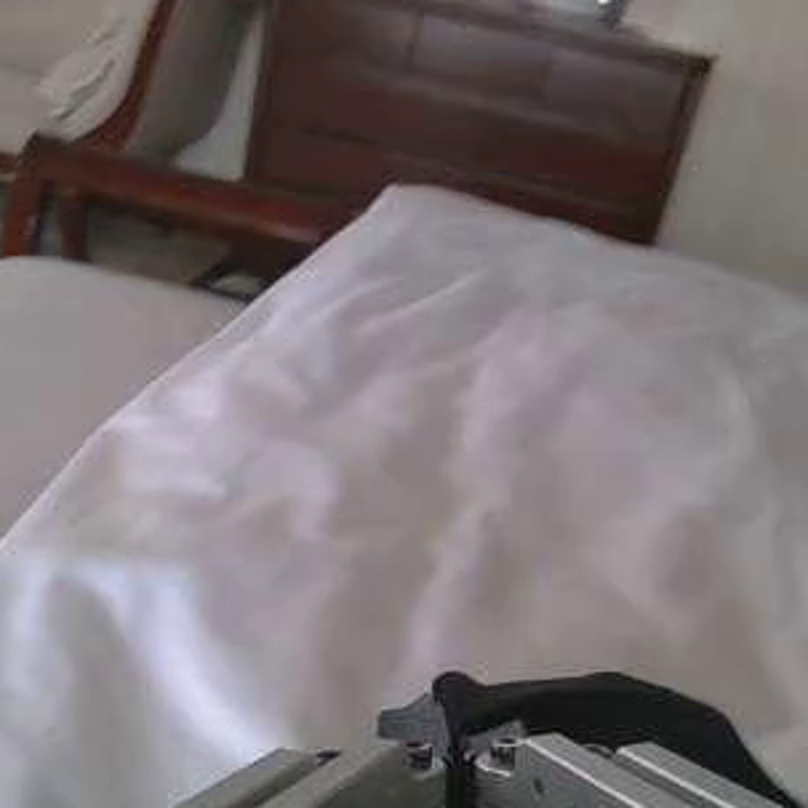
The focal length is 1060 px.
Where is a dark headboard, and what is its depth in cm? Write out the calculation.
Pixel: (396, 81)
Edge pixels: (262, 73), (690, 132)
Span in pixels = √((690 - 262)² + (132 - 73)²) = 432 px
Real span ≈ 110.5 cm
Distance from the camera = focal length · real span / span in pixels = 1060 · 110.5 / 432 = 271.1 cm
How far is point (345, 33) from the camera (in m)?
2.66
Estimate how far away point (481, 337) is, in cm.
88.8
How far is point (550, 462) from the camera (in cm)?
67.3
